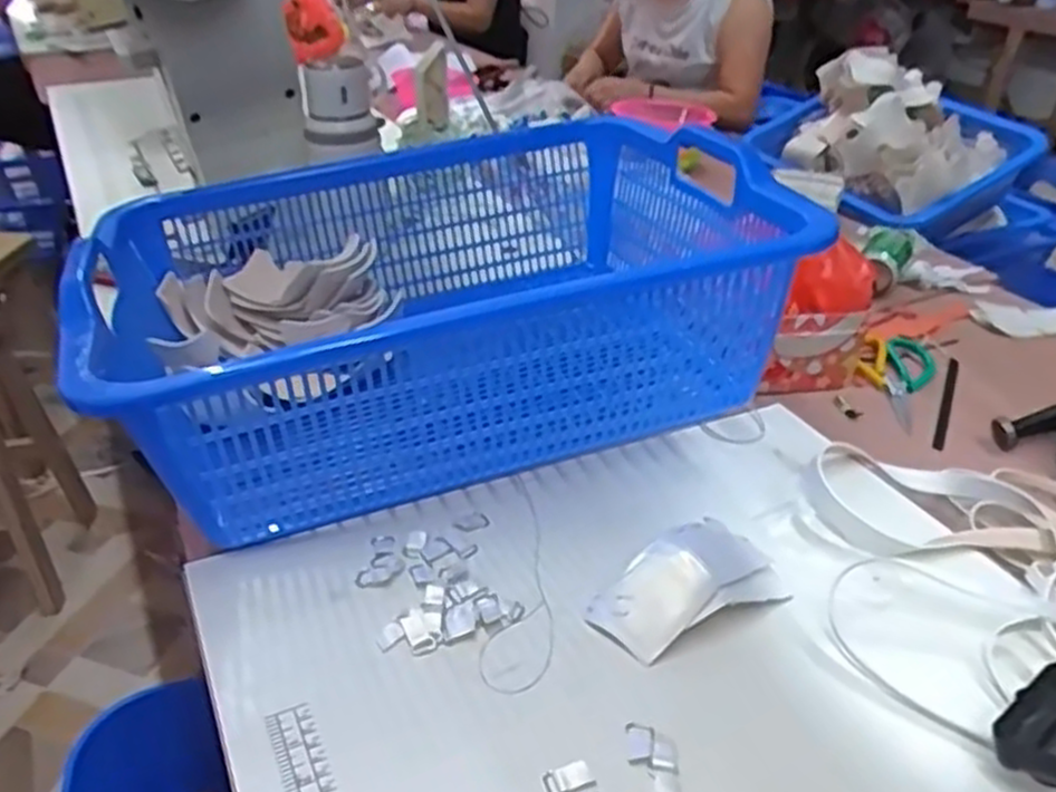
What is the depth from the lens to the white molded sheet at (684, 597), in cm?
57.2
